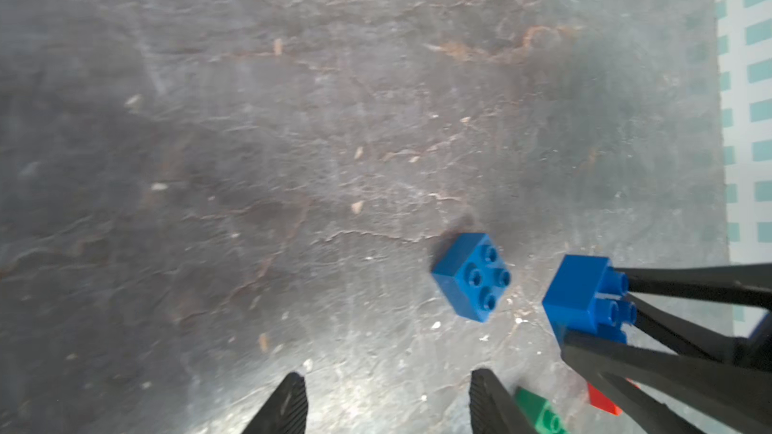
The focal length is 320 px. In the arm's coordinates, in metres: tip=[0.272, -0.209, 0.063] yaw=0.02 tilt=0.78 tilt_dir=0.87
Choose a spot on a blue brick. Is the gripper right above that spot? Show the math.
Blue brick: at (472, 276)
Spot straight below the gripper: (320, 344)
Offset right in the picture ~ 0.072 m
Offset up in the picture ~ 0.025 m
Picture right, in the arm's axes = (cos(yaw), sin(yaw)) = (cos(0.02), sin(0.02)) = (1.000, 0.020)
Picture up, in the arm's axes = (-sin(yaw), cos(yaw)) = (-0.020, 1.000)
Move = offset right * picture right + offset up * picture up = 0.072 * (1.000, 0.020) + 0.025 * (-0.020, 1.000) = (0.071, 0.026) m
Target = tip + move = (0.272, -0.209) + (0.071, 0.026) = (0.343, -0.183) m
Length of the move = sqrt(0.071**2 + 0.026**2) = 0.076 m
Lined up (within 0.02 m)? 0.076 >= 0.02, so no
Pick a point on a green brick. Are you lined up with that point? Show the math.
Green brick: at (535, 407)
Spot straight below the gripper: (320, 344)
Offset right in the picture ~ 0.132 m
Offset up in the picture ~ -0.053 m
Picture right, in the arm's axes = (cos(yaw), sin(yaw)) = (cos(0.02), sin(0.02)) = (1.000, 0.020)
Picture up, in the arm's axes = (-sin(yaw), cos(yaw)) = (-0.020, 1.000)
Move = offset right * picture right + offset up * picture up = 0.132 * (1.000, 0.020) + (-0.053) * (-0.020, 1.000) = (0.133, -0.050) m
Target = tip + move = (0.272, -0.209) + (0.133, -0.050) = (0.405, -0.259) m
Length of the move = sqrt(0.133**2 + (-0.050)**2) = 0.142 m
Lined up (within 0.02 m)? 0.142 >= 0.02, so no
